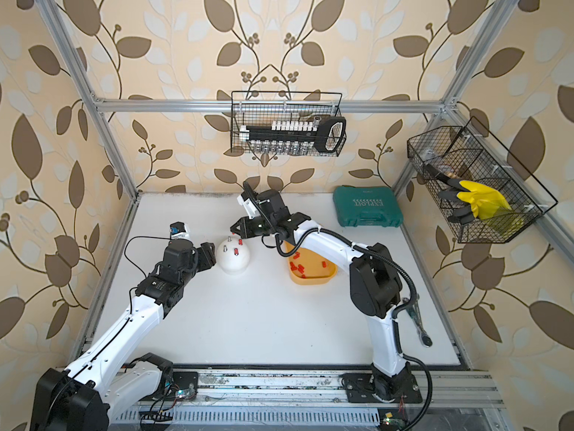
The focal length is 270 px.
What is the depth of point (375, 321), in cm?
57.0
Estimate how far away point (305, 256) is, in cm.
101.6
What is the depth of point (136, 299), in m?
0.545
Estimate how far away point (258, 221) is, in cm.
80.8
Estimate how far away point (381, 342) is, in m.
0.604
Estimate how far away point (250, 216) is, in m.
0.826
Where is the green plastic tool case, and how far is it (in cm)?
(356, 206), 112.5 cm
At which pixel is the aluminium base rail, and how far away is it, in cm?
(219, 397), 73.7 cm
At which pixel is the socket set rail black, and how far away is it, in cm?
(327, 134), 85.6 cm
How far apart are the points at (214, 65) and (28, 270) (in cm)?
77.3
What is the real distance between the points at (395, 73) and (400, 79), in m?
0.029
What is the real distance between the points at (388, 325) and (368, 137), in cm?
73.4
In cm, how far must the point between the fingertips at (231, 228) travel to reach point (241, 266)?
13.4
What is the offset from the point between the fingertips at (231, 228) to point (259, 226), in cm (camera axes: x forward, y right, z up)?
-11.1, 9.0, 1.1
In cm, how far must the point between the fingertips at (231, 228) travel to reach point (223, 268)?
15.3
